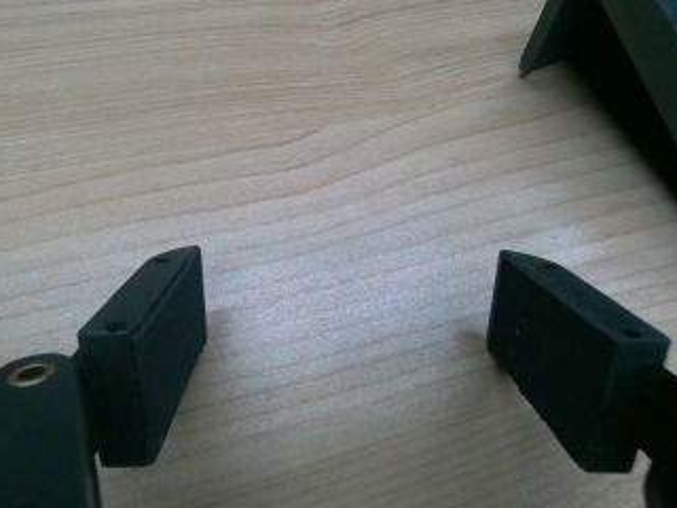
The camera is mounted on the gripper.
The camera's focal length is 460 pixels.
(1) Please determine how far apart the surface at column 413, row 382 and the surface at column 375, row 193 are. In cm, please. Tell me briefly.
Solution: About 5.3 cm.
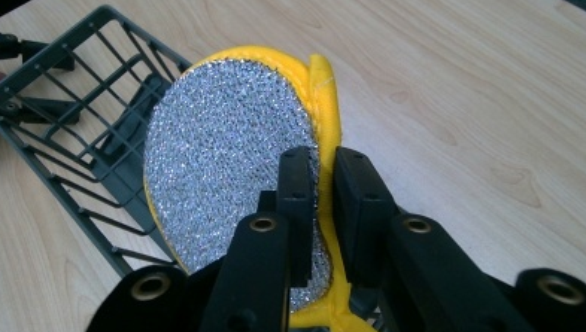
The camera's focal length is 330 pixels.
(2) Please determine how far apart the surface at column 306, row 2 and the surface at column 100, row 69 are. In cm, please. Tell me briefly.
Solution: About 21.5 cm.
